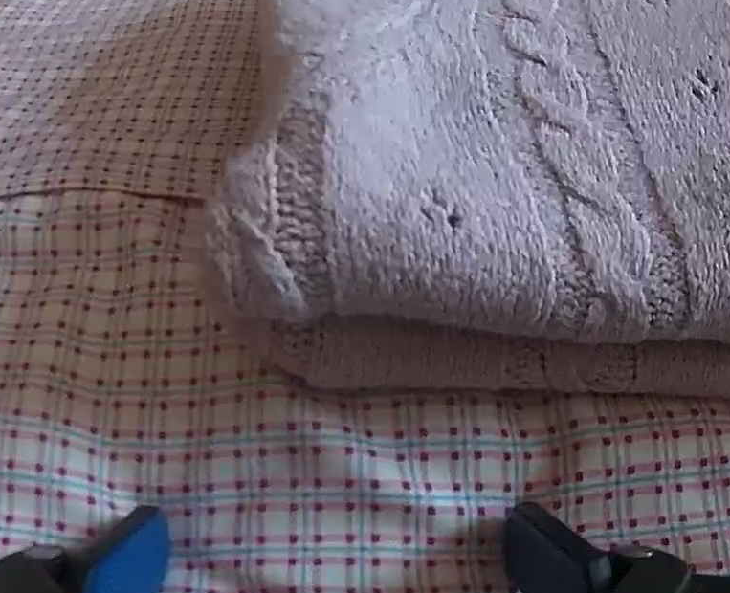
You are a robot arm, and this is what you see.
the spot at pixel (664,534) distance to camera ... 5.7 inches
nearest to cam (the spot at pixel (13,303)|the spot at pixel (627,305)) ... the spot at pixel (627,305)
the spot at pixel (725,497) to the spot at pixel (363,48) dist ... 5.3 inches
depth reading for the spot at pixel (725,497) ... 5.8 inches
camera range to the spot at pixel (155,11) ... 11.5 inches
